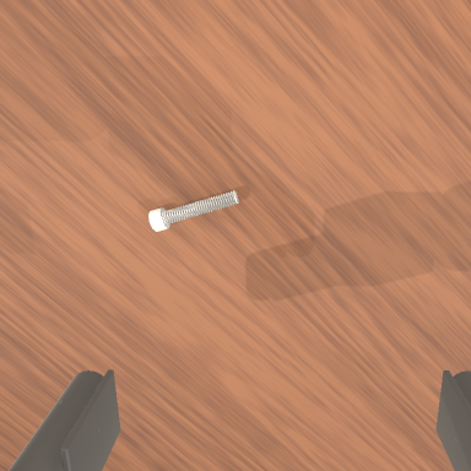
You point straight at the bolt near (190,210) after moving 3.7 cm to the left and 4.8 cm up.
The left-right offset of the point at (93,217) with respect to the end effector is 8.1 cm to the left.
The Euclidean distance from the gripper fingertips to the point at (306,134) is 10.4 cm.
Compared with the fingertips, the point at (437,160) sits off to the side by 6.6 cm to the right.
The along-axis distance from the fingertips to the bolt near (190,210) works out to 6.1 cm.
